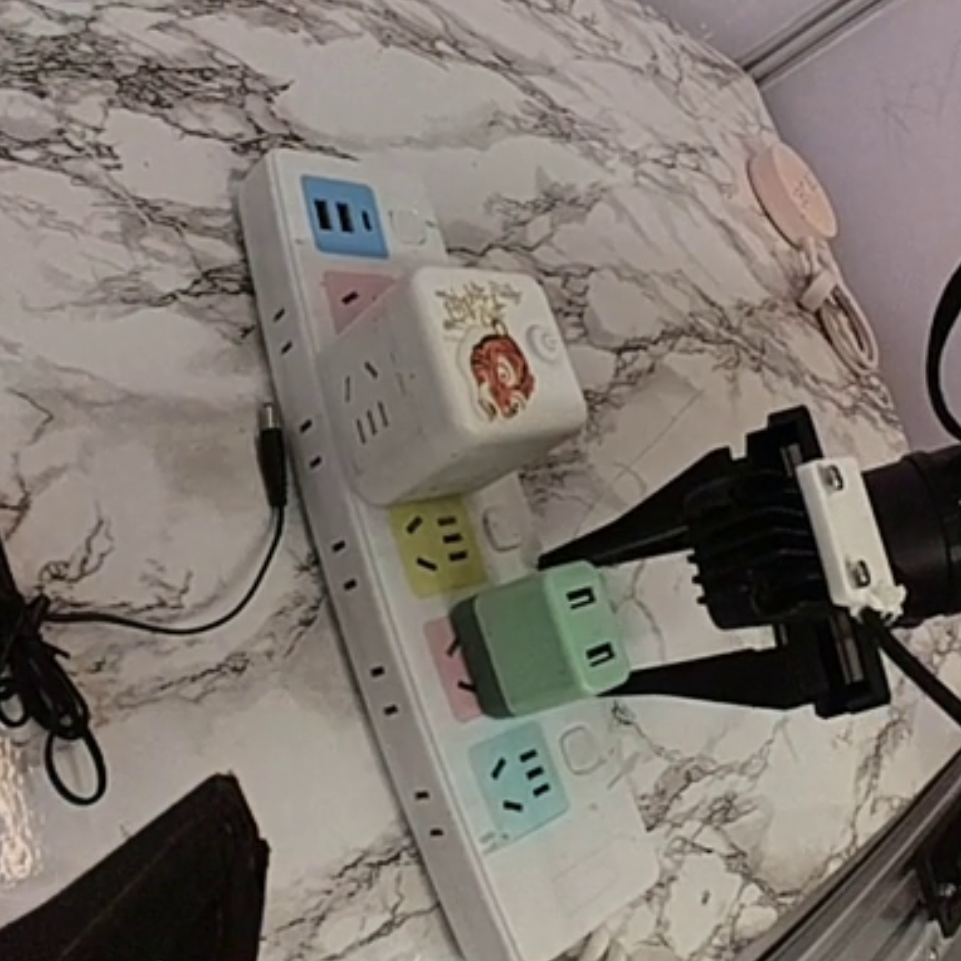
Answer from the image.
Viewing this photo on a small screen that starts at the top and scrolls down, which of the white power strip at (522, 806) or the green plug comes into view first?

The green plug.

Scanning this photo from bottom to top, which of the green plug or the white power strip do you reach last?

The green plug.

